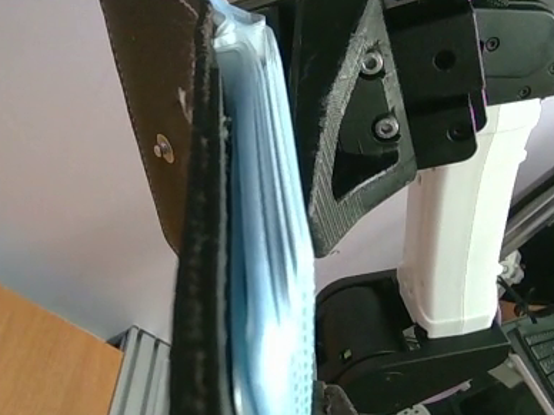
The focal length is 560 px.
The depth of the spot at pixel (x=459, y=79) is 18.7 centimeters.
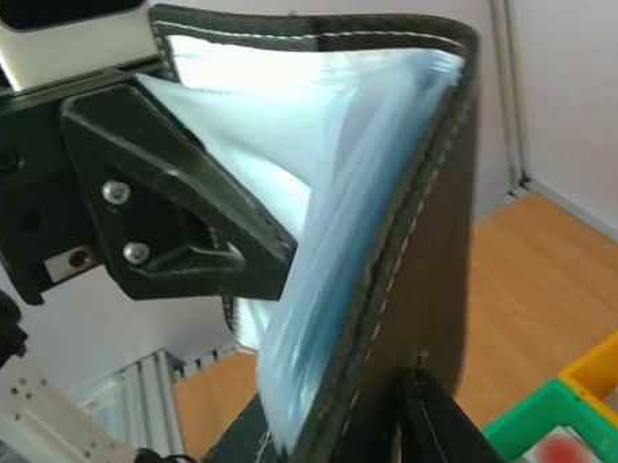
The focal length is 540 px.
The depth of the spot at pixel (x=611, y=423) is 51.5 centimeters.
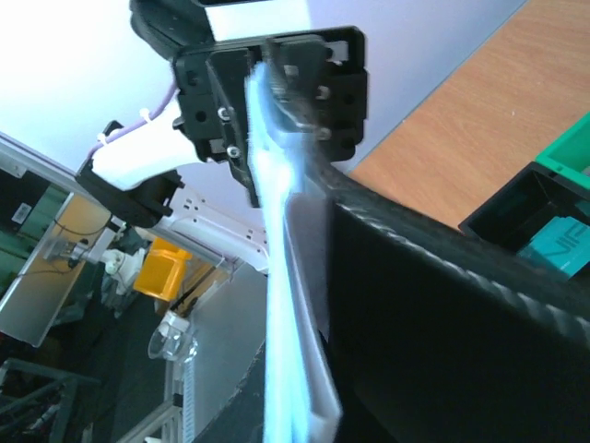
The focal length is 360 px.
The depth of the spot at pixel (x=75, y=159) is 76.4 centimeters.
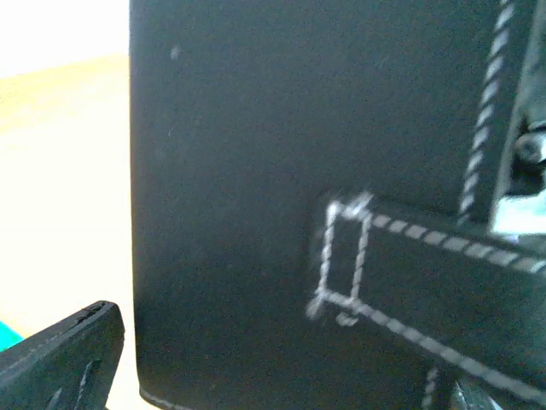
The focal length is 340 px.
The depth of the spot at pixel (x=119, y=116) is 60.5 centimeters.
